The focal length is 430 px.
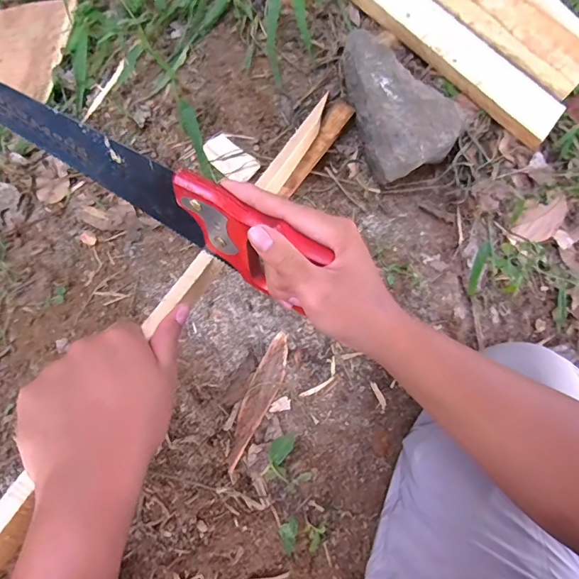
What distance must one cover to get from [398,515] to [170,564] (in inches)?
9.60

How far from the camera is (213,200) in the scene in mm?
318

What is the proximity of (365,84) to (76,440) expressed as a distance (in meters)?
0.457

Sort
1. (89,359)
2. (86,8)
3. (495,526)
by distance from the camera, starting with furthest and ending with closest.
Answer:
(86,8) > (495,526) > (89,359)

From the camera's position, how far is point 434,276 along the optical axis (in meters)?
0.535

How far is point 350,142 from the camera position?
553 millimetres

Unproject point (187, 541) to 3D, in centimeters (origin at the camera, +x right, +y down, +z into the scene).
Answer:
(-10.3, 25.5, 43.2)

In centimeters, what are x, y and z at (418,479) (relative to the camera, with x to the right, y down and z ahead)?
(13.9, 20.5, 46.1)

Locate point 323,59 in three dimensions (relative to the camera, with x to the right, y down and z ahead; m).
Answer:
(0.044, -0.301, 0.558)

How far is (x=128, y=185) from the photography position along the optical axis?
0.363 metres

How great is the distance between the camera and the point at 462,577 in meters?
0.406

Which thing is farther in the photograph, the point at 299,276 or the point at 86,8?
the point at 86,8

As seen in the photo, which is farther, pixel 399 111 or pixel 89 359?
pixel 399 111

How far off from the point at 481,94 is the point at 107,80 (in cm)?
50.3

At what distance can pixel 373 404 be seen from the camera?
51.9 cm

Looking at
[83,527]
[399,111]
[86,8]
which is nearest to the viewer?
[83,527]

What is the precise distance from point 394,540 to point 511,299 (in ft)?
1.162

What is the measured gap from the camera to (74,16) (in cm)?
61.6

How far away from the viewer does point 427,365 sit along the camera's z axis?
0.332m

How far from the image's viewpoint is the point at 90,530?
0.253 meters

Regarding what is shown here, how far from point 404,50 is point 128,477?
0.584 meters

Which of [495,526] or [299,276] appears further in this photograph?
[495,526]
